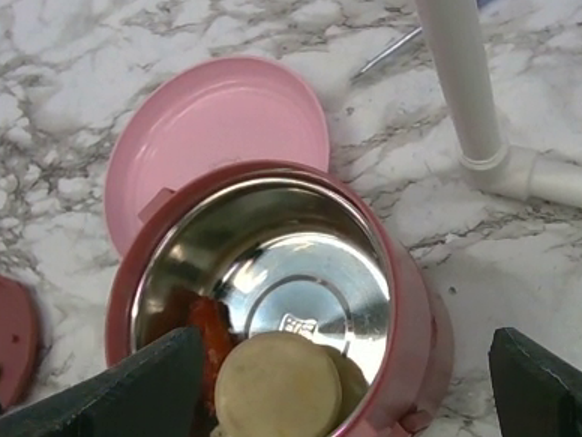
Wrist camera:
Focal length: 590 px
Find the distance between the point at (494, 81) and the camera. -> 42.4 cm, roughly.
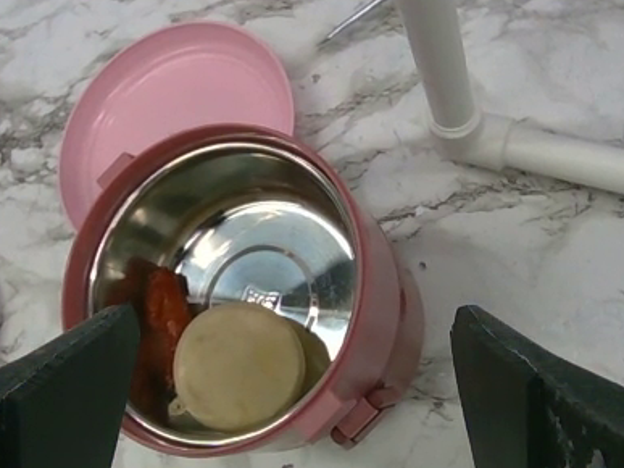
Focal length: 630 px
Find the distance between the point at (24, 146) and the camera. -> 55.6 cm, roughly.
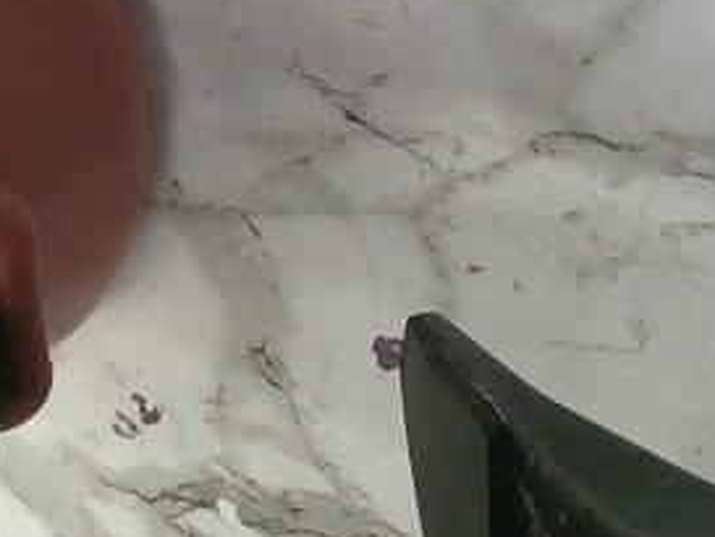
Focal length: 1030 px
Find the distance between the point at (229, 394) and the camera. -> 25.4 cm, roughly.
